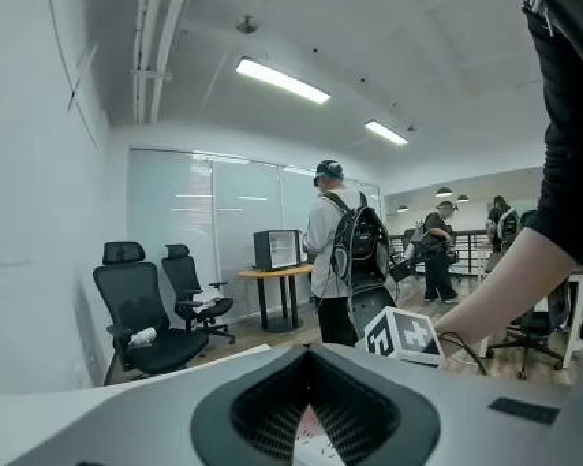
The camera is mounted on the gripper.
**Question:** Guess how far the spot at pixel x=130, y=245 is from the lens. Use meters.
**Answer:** About 1.45 m.

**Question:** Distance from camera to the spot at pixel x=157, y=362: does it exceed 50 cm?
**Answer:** yes

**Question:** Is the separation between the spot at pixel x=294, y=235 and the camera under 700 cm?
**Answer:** yes

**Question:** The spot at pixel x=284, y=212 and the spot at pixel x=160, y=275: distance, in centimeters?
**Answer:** roughly 210 cm

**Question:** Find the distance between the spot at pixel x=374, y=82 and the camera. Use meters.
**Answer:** 3.13 m, roughly.

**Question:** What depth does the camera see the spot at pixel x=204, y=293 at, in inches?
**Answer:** It's 85 in away.

